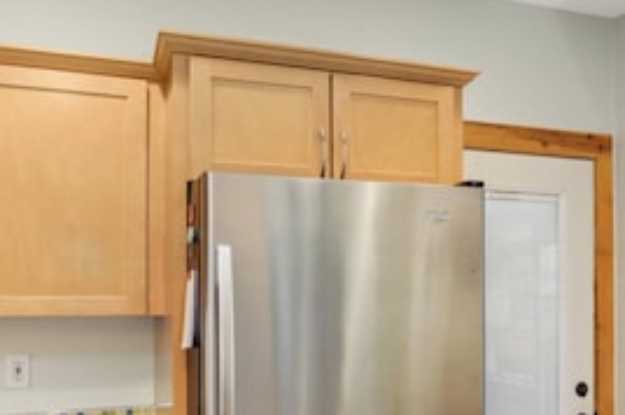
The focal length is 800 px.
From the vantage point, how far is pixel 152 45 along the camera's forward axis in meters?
2.95

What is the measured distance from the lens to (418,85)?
2556mm

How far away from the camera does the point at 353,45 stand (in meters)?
3.18

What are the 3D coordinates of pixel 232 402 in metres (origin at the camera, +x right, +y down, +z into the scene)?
(-0.20, 0.51, 2.09)

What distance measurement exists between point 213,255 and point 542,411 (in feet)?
6.03

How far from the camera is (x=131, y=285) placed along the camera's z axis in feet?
8.41

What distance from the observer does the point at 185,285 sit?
2369 millimetres

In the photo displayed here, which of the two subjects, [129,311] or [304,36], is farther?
[304,36]

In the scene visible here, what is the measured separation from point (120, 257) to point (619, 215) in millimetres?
2115

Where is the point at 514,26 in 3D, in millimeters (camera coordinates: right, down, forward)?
(863, -762, 3406)

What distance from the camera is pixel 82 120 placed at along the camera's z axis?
8.51 ft

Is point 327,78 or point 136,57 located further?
point 136,57

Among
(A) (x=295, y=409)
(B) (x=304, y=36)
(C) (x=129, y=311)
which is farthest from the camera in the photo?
(B) (x=304, y=36)

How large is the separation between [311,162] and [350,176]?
0.13m

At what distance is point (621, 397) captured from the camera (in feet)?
10.8

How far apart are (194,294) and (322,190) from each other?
1.47 feet

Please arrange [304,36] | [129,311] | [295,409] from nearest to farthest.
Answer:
[295,409], [129,311], [304,36]

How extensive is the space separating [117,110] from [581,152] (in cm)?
193

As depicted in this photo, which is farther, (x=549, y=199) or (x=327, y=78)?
(x=549, y=199)

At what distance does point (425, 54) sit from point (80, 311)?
5.45 ft

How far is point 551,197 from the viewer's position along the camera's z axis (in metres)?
3.37

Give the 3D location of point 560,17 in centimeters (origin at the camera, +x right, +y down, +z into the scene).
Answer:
(109, -83, 348)

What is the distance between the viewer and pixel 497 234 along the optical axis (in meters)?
3.29
